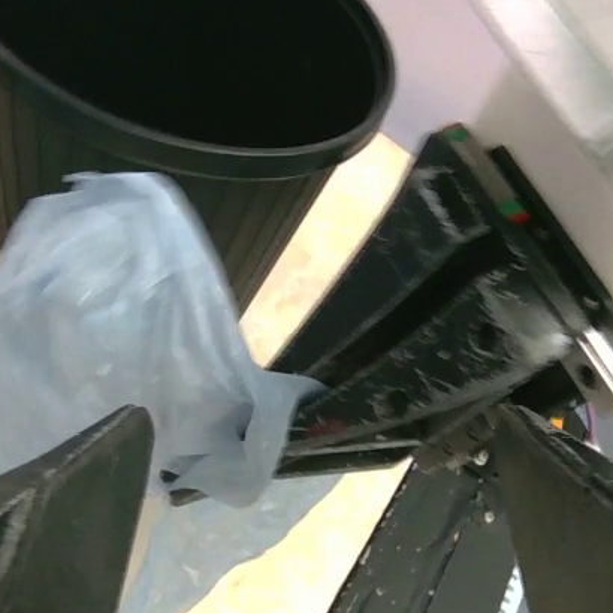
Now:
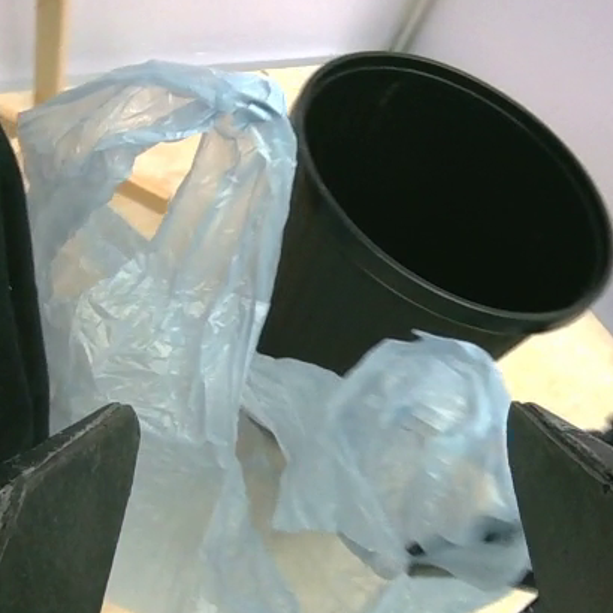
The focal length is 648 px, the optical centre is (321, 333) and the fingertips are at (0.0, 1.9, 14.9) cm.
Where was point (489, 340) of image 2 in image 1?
[284, 188]
